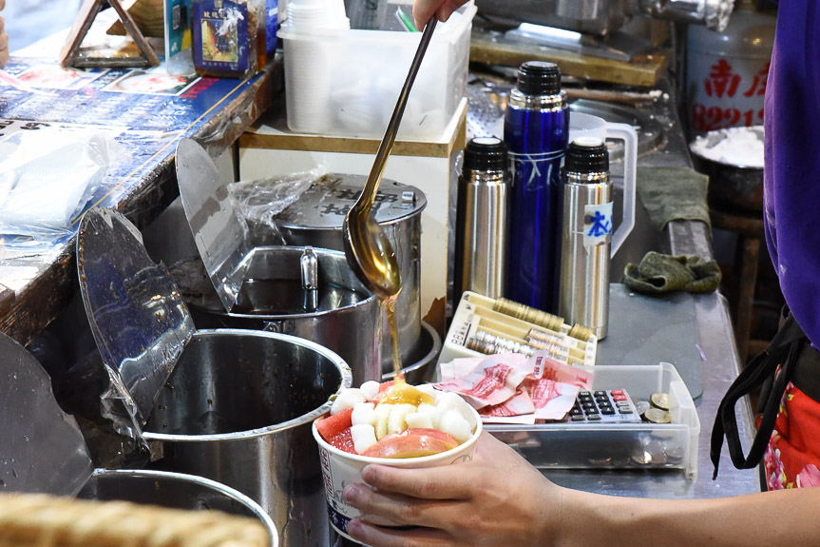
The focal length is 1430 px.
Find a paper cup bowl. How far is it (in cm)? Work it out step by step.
Position in the image: (353, 469)
Endpoints: (325, 490), (481, 435)
Span in pixels = sqrt((481 - 325)^2 + (490 - 435)^2) = 165 px
Actual span ≈ 12.6 cm
Distance from the camera = focal length * actual span / span in pixels = 1430 * 12.6 / 165 = 109.2 cm
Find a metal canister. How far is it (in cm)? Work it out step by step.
Position in the image: (535, 182)
Endpoints: (531, 305), (539, 62)
Span in pixels = sqrt((539 - 531)^2 + (305 - 62)^2) = 243 px
Actual span ≈ 28.8 cm
Distance from the camera = focal length * actual span / span in pixels = 1430 * 28.8 / 243 = 169.5 cm
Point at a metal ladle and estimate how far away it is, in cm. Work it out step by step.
Position in the image: (360, 215)
Endpoints: (366, 283), (431, 18)
Span in pixels = sqrt((431 - 366)^2 + (283 - 18)^2) = 273 px
Actual span ≈ 26.2 cm
Distance from the camera = focal length * actual span / span in pixels = 1430 * 26.2 / 273 = 137.2 cm
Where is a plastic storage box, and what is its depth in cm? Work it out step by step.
Position in the image: (616, 435)
Endpoints: (496, 437), (697, 416)
Span in pixels = sqrt((697 - 496)^2 + (437 - 416)^2) = 202 px
Actual span ≈ 20.6 cm
Distance from the camera = focal length * actual span / span in pixels = 1430 * 20.6 / 202 = 145.8 cm
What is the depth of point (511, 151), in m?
1.70
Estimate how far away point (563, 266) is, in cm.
171.0
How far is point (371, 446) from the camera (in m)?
1.08
